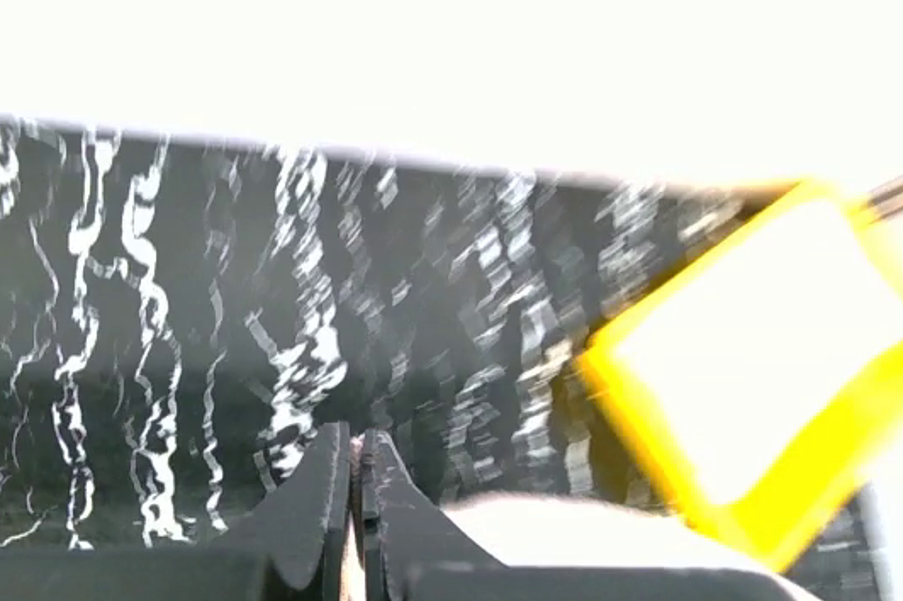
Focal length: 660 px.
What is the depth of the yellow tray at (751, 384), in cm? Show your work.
True size ≈ 25.0 cm
Edge pixels: (698, 260), (860, 484)
Size in the image = √((860 − 698)² + (484 − 260)²) = 276 px
Depth = focal length × true size / size in the image = 660 × 25.0 / 276 = 59.8 cm
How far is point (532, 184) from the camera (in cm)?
65.2
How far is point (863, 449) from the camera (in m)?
0.617
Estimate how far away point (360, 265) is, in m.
0.576
